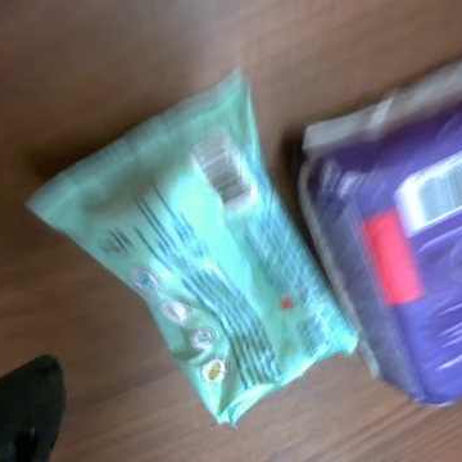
Query: Does a leftward translation of the gripper move it toward the green packet? Write 1 for yes and 0 for no.
Result: 1
Query: Taking the green packet as reference, does the barcode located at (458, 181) lie to the right or left of it in the picture?
Result: Right
